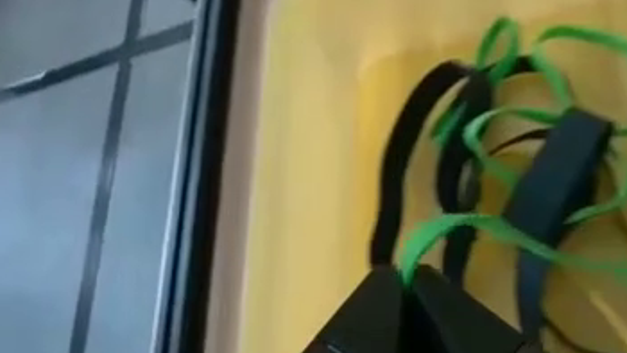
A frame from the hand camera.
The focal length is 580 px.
- Need depth of the point at (618, 212) from the camera. Give it in millimetres. Just the number.
= 218
- Ranking the point at (273, 88) and the point at (126, 208) by distance from the camera, which comes out farther?
= point at (126, 208)
- What's the depth to the point at (416, 303)? Give it in millimetres. Just the number.
= 87
- Please identify which of the point at (266, 29) and the point at (25, 310) is nearest the camera.
= point at (266, 29)
- From this vantage point, how far off is the point at (188, 327)? Give it in millimetres. Just the number.
= 322
- How much distance lies between the point at (126, 208) and the point at (25, 310), point to point? Give it in millimetres. Just the number.
= 511
